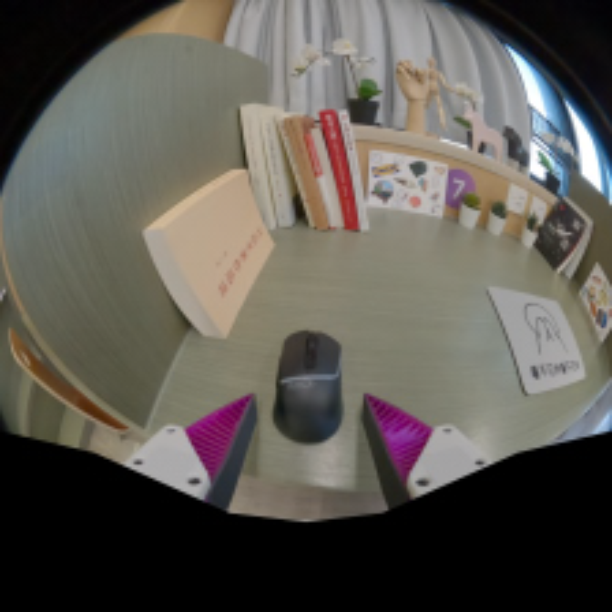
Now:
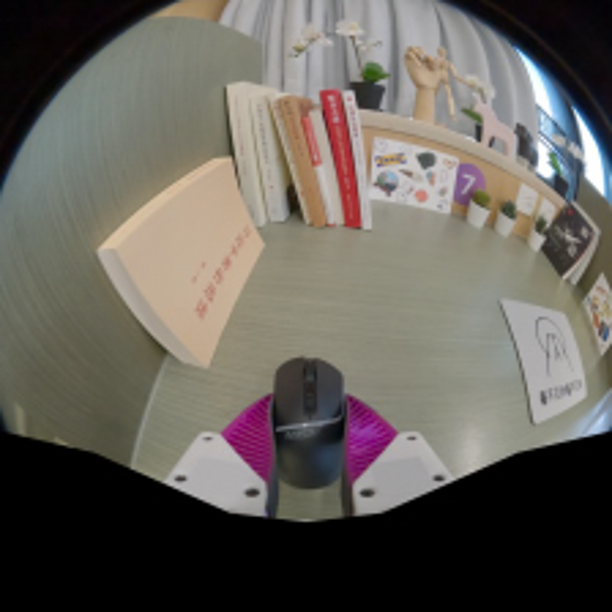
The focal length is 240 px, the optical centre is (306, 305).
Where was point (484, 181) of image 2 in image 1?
[474, 185]
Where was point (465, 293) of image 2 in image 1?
[452, 281]
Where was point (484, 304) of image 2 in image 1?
[471, 290]
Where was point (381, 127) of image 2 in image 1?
[374, 140]
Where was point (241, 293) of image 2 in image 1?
[255, 282]
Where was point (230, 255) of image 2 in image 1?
[247, 249]
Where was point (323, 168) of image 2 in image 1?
[324, 178]
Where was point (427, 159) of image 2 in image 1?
[419, 167]
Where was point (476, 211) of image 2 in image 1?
[468, 213]
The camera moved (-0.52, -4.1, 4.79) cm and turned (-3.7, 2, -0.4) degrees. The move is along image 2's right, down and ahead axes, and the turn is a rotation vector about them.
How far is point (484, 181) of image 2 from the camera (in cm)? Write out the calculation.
Same point in image 1: (474, 185)
Lens distortion: too large to triangulate
Estimated depth ~ 39.4 cm
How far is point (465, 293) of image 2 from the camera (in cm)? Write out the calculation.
Same point in image 1: (452, 281)
Lens distortion: too large to triangulate
Estimated depth ~ 28.7 cm
